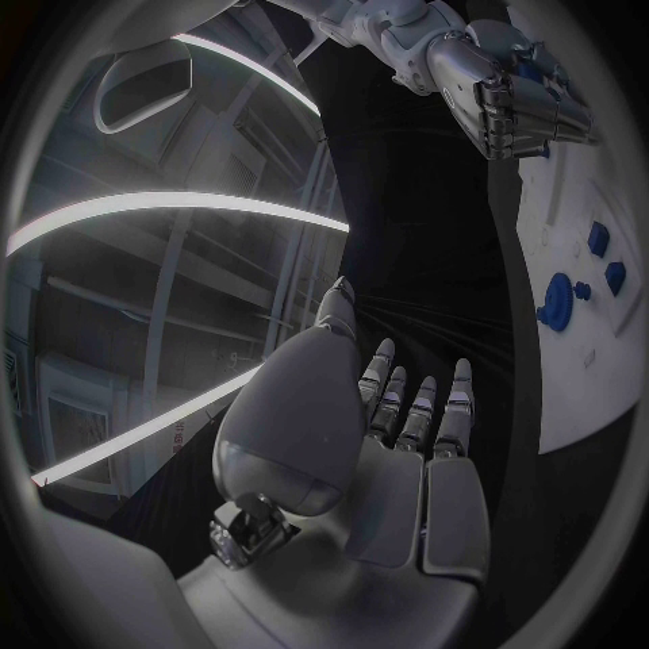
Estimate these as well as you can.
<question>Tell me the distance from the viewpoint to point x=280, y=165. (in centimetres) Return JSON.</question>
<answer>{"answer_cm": 260.1}</answer>
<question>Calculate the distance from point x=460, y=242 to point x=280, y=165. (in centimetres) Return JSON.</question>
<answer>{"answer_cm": 288.6}</answer>
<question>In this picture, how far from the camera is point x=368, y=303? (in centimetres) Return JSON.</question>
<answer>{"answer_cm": 135.6}</answer>
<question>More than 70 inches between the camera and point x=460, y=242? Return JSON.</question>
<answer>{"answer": false}</answer>
